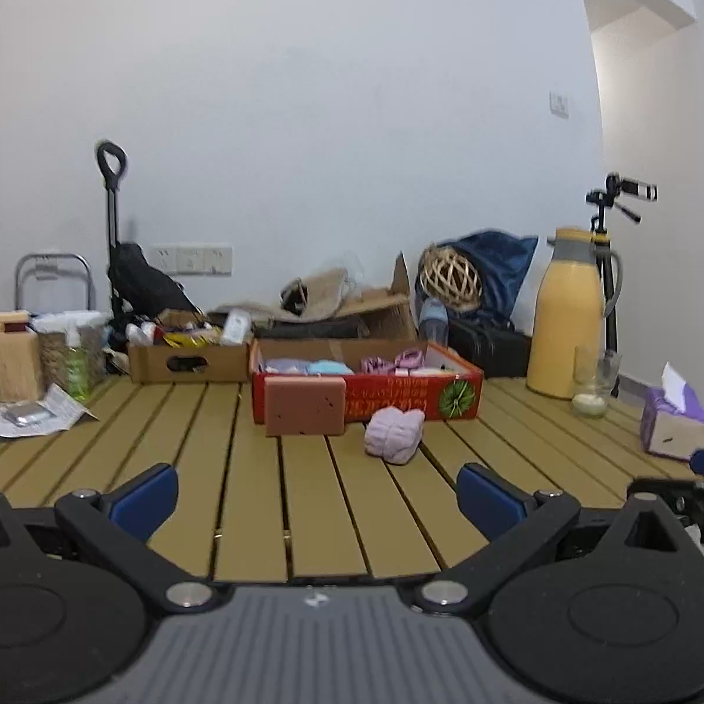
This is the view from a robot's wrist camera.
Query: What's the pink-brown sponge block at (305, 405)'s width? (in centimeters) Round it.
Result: approx. 10 centimeters
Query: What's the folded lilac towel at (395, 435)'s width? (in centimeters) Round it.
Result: approx. 7 centimeters
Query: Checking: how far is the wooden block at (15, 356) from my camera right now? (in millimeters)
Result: approx. 560 millimeters
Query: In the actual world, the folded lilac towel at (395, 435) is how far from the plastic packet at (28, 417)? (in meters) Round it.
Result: approx. 0.50 meters
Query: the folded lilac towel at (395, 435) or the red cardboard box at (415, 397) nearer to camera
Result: the folded lilac towel
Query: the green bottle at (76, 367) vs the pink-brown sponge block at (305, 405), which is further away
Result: the green bottle
